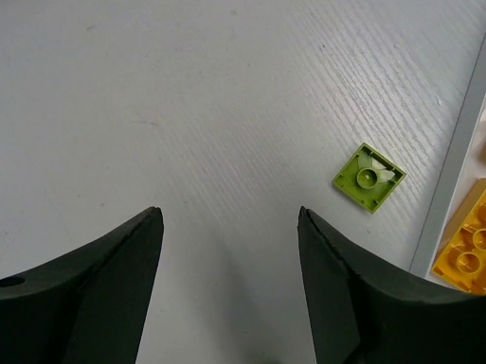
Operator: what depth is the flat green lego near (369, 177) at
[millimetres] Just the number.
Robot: 230
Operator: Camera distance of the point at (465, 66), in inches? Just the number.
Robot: 9.0
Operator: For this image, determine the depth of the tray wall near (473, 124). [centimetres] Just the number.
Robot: 22.2
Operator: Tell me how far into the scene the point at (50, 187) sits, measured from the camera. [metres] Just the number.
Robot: 0.312
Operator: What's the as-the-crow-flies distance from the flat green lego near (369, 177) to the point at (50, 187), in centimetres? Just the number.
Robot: 25.4
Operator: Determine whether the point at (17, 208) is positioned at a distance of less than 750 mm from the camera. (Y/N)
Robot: Y.
